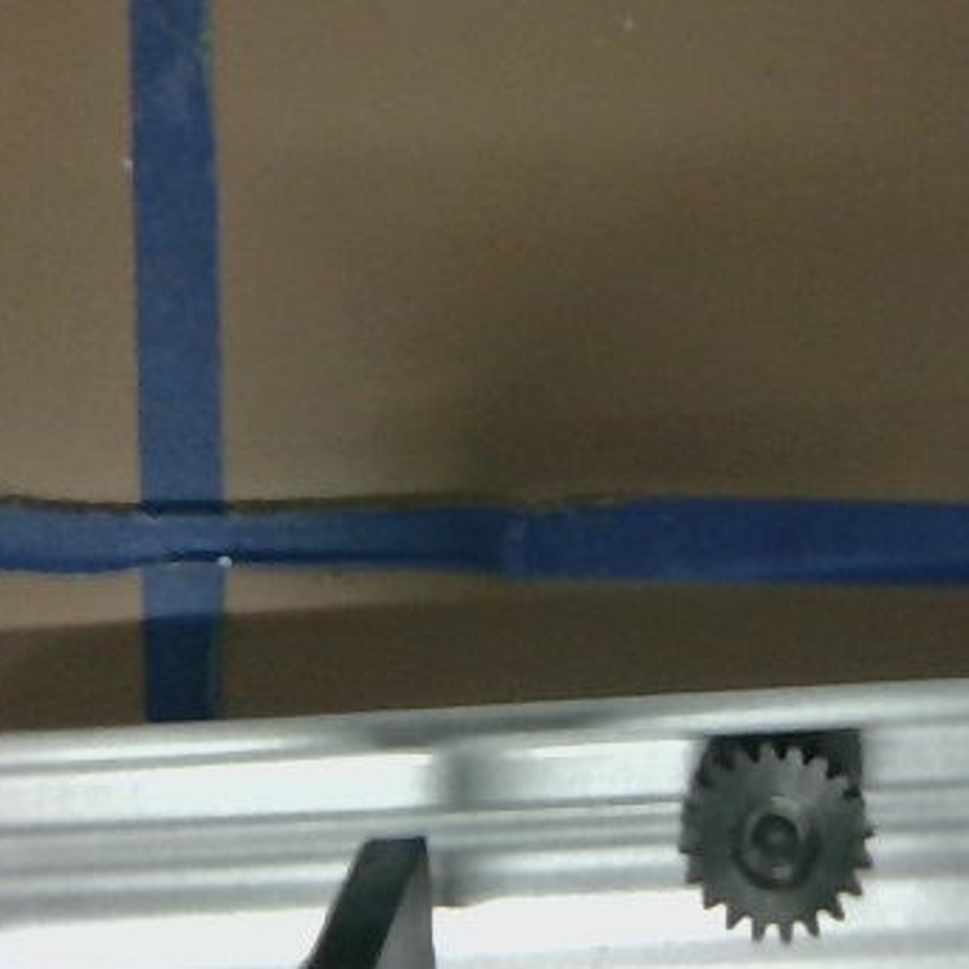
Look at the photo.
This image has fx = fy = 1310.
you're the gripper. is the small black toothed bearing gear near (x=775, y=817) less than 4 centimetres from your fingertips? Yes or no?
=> Yes.
